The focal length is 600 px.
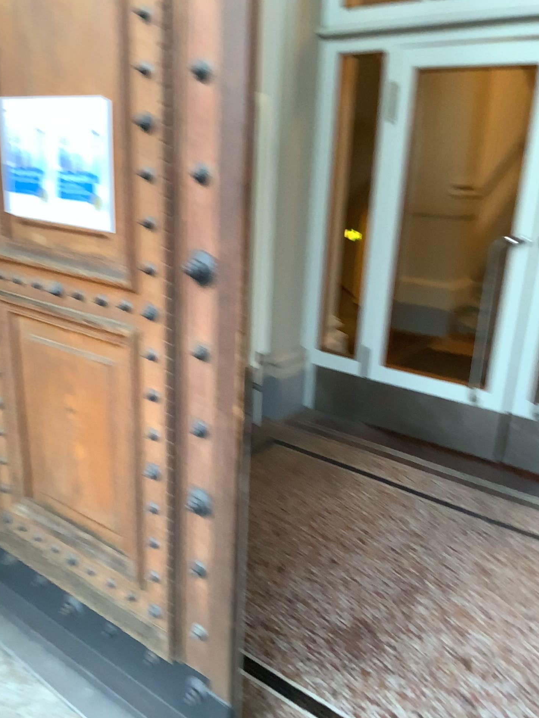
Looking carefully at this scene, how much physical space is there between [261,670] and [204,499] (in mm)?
838

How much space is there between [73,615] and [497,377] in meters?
2.42

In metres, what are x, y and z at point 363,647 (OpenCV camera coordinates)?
(0.32, 0.98, 2.06)

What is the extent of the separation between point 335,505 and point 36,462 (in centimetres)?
151

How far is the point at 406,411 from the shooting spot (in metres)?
3.68

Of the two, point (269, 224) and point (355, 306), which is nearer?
point (269, 224)

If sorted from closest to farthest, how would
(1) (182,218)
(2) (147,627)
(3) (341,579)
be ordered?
(1) (182,218)
(2) (147,627)
(3) (341,579)

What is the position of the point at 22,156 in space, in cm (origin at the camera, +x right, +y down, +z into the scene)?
(-66, -54, 160)

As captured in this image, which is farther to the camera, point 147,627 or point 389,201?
point 389,201

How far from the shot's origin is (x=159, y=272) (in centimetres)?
135

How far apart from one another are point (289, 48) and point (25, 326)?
2394 millimetres

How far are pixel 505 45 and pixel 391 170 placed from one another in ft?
2.66

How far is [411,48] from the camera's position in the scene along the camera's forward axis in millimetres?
3159

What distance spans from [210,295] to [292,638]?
1.37 metres

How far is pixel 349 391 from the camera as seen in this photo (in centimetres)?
386

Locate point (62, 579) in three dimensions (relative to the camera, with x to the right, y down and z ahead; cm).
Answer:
(-65, 69, 190)

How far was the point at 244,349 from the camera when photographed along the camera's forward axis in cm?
124

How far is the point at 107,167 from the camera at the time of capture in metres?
1.41

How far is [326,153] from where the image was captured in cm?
365

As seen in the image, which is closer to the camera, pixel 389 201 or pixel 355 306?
pixel 389 201

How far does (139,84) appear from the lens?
4.17ft

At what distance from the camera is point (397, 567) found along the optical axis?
2485 mm

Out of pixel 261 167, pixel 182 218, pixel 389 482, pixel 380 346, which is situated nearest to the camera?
pixel 182 218
